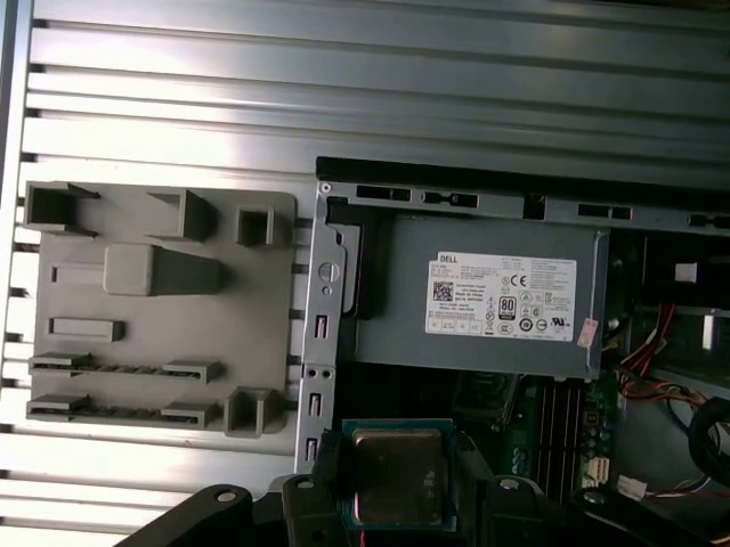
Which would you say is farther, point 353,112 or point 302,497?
point 353,112

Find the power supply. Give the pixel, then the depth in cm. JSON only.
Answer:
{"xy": [491, 301], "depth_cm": 23.5}

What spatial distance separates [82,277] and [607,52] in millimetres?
496

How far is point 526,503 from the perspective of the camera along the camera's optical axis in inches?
4.06

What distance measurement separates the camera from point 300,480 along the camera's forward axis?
4.48 inches

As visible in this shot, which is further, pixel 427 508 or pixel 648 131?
pixel 648 131

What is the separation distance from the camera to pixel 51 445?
0.393 m

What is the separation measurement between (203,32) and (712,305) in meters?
0.458

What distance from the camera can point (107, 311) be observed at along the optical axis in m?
0.385

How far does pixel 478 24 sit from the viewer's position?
398mm

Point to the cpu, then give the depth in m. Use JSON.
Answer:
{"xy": [398, 476], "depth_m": 0.148}

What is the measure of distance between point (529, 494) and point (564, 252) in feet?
0.519

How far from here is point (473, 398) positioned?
37.2cm

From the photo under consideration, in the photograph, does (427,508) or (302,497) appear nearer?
(302,497)

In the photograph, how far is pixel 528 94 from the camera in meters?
0.397

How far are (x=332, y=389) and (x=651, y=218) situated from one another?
7.15 inches

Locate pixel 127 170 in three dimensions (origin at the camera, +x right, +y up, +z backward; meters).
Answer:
(-0.208, 0.099, -0.396)

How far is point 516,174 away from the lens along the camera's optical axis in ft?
0.733

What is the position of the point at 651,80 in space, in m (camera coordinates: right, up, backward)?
(0.257, 0.179, -0.397)
